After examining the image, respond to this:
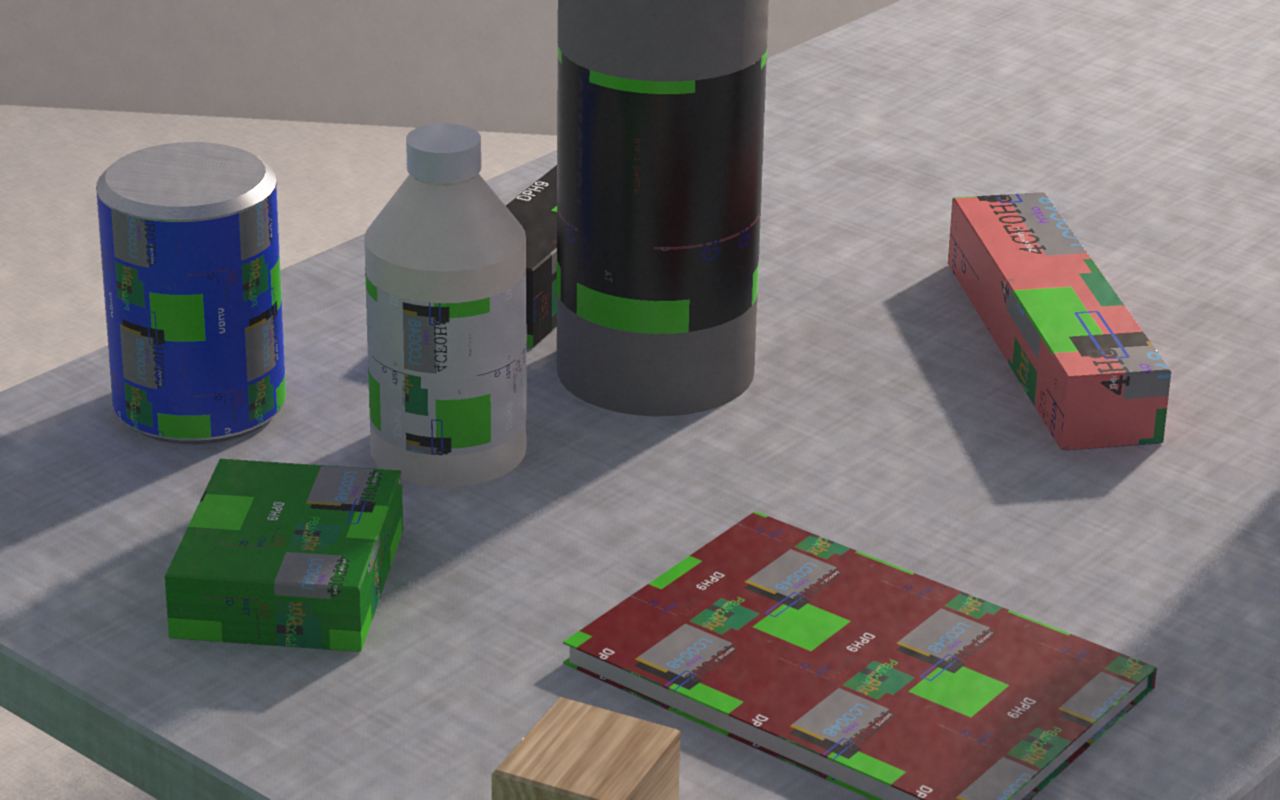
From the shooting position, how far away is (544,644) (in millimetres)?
1129

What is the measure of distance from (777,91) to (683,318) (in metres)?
0.376

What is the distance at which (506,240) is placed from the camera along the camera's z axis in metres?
1.200

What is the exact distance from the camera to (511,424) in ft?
4.053

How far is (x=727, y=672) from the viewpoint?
1096 millimetres

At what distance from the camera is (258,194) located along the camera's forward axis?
48.26 inches

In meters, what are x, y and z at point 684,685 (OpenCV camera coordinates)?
(0.016, 0.104, 1.088)

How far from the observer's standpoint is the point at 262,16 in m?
3.525

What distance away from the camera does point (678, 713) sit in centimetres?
108.9

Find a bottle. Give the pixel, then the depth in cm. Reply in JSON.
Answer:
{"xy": [446, 319], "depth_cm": 119.6}

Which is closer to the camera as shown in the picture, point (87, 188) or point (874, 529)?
point (874, 529)

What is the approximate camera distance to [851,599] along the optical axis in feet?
3.746

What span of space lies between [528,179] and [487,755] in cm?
50.3

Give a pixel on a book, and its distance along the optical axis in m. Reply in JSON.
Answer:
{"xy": [860, 668], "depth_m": 1.100}

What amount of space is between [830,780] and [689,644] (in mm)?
88

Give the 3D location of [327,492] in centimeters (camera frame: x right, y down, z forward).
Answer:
(-12.2, 3.6, 117.0)

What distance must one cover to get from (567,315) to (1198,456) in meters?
0.276

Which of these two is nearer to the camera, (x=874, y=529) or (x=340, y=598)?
(x=340, y=598)

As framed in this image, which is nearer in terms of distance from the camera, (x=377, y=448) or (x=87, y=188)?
(x=377, y=448)
